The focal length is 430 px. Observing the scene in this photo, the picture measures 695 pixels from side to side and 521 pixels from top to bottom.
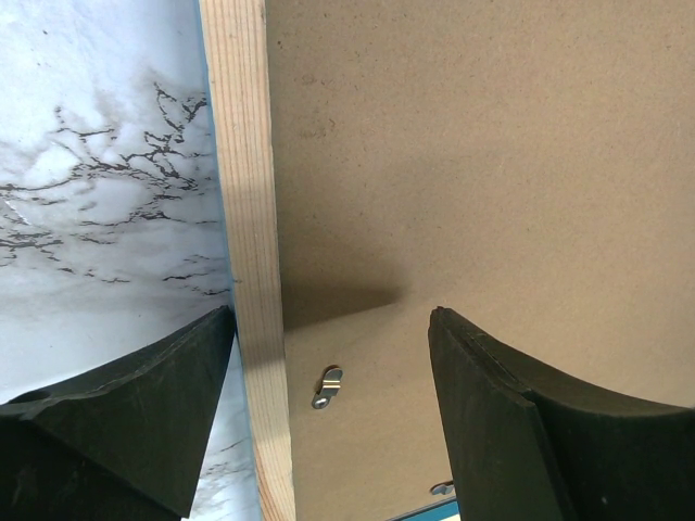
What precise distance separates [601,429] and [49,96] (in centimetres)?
13.3

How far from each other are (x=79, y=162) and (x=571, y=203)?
0.572 feet

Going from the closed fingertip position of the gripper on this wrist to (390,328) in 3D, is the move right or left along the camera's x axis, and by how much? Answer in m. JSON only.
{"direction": "right", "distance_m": 0.023}

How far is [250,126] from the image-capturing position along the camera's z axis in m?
0.11

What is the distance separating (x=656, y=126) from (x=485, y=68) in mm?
87

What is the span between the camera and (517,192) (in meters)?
0.16

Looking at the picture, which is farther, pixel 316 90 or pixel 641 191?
pixel 641 191

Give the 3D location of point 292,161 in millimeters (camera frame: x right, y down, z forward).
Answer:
(-17, -32, 128)

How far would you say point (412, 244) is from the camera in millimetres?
157

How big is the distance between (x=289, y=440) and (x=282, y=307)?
0.185ft

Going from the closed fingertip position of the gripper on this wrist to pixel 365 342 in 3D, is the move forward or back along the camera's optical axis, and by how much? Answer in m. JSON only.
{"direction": "forward", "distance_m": 0.024}

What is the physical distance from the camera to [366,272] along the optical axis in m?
0.16

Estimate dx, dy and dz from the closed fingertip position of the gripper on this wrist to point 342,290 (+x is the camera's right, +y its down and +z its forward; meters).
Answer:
(0.004, -0.010, 0.008)

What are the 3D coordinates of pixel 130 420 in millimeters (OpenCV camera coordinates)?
(-42, 29, 80)

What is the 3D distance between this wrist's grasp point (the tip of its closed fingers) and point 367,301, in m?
0.02

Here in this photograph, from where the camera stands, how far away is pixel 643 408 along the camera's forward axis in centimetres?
6.1

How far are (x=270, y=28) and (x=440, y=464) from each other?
22.3 centimetres

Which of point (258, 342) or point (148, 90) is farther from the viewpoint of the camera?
point (258, 342)

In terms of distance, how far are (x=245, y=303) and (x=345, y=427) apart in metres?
0.09

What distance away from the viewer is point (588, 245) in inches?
7.43

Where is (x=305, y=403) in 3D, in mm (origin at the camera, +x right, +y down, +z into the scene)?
(-19, 58, 178)

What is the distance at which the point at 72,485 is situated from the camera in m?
0.06

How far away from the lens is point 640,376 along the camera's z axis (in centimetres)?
26.0

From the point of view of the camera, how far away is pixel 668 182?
0.19 metres

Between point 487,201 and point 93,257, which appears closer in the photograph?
point 93,257

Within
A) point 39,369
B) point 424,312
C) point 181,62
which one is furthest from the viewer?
point 424,312

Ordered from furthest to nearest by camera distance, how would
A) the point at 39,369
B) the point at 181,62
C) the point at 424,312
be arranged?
1. the point at 424,312
2. the point at 39,369
3. the point at 181,62
